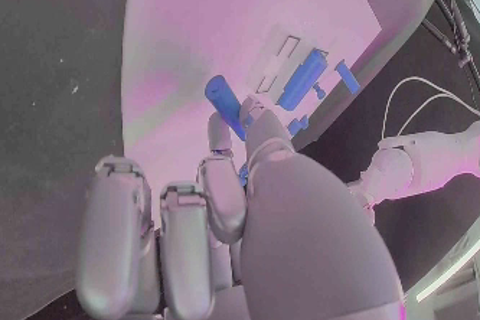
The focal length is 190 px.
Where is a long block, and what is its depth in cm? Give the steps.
Position in the image: (301, 78)
Edge pixels: (282, 107), (324, 52)
Span in the image = √((324 − 282)² + (107 − 52)²) = 69 px
Real span ≈ 6.3 cm
Distance = focal length × real span ÷ span in the image = 190 × 6.3 ÷ 69 = 17.3 cm
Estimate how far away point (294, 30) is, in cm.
15.8
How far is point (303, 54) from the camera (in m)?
0.167
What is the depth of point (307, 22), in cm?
15.7
